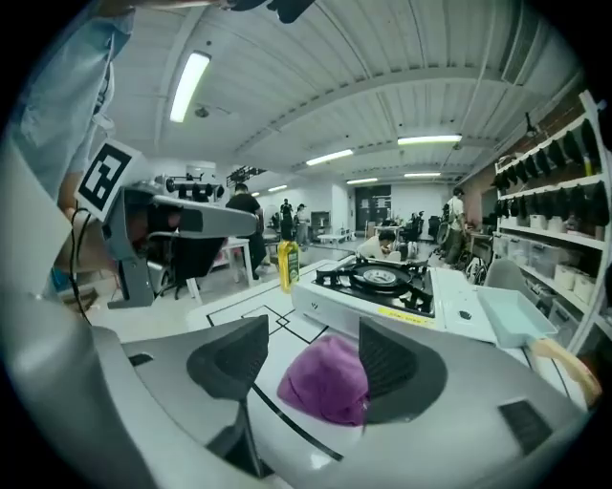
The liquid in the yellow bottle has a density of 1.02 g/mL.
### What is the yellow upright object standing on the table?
A bottle

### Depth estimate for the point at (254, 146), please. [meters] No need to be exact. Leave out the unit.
2.7

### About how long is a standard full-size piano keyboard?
About 1.2 metres

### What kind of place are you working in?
You are in a large indoor workshop or lab with shelves and people in the background.

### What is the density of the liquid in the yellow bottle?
1.02 g/mL

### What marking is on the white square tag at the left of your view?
A black-and-white fiducial marker pattern

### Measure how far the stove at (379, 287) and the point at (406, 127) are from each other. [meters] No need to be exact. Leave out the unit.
3.7

